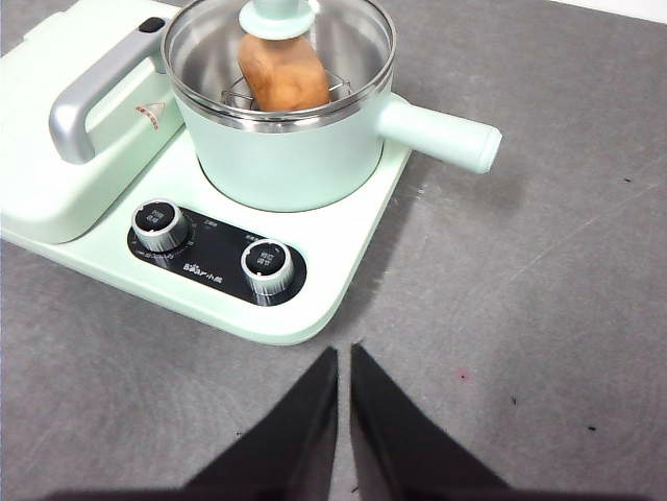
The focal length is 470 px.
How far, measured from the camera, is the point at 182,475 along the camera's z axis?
0.305m

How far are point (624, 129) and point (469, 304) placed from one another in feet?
0.897

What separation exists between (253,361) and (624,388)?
0.878 ft

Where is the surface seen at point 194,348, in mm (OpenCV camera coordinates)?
(-110, 74, 352)

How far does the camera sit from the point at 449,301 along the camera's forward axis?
1.234ft

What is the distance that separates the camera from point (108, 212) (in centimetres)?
35.1

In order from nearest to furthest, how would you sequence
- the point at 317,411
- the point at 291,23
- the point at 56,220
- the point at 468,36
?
the point at 317,411 → the point at 291,23 → the point at 56,220 → the point at 468,36

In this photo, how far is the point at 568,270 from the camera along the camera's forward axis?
1.283 ft

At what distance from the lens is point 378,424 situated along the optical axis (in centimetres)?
8.3

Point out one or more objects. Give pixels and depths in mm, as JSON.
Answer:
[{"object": "small steamer", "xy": [287, 157], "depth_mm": 304}, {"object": "orange-brown potato", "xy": [282, 76], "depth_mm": 317}]

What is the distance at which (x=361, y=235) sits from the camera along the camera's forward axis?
1.127ft

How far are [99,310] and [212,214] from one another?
11.9 cm

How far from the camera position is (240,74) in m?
0.375

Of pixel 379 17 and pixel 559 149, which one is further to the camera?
pixel 559 149

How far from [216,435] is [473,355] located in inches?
7.54

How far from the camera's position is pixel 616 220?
0.419 metres

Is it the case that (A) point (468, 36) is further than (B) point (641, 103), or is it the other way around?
(A) point (468, 36)

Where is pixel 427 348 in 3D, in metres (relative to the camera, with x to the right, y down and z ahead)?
(0.065, 0.075, 0.354)
